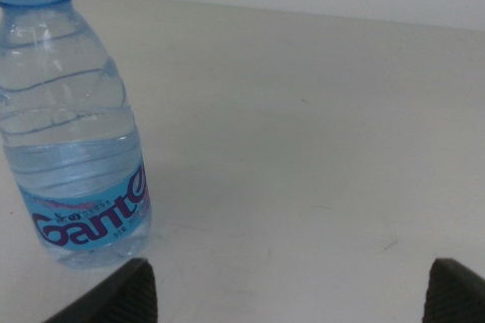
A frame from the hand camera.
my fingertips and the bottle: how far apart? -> The separation between the fingertips and the bottle measures 14.1 centimetres.
